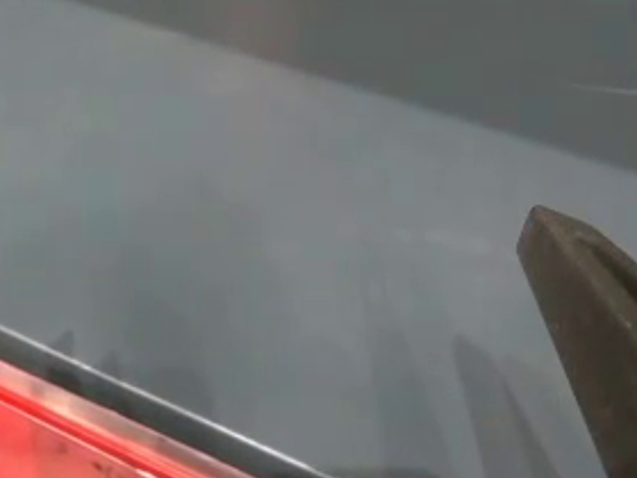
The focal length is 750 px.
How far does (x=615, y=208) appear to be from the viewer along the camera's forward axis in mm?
240

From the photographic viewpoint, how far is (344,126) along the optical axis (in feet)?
0.81

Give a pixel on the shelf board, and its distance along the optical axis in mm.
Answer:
[214,183], 226 mm

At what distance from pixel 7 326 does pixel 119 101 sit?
91 millimetres

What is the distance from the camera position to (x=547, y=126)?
0.26m

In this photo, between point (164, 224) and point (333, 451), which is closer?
point (333, 451)

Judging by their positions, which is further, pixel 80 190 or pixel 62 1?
pixel 62 1

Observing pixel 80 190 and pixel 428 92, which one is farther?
pixel 428 92

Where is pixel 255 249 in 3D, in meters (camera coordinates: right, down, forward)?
(-0.018, 0.003, 0.212)

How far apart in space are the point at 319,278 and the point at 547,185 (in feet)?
0.27

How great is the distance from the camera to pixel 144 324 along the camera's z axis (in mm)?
192

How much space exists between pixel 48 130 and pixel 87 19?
0.196ft

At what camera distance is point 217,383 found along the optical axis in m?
0.18

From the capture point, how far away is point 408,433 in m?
0.18

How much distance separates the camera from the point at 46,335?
0.19m

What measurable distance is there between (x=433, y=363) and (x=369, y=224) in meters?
0.05

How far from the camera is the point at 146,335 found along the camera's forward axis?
0.623 ft

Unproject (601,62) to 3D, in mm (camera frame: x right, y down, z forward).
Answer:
(98, -62, 284)
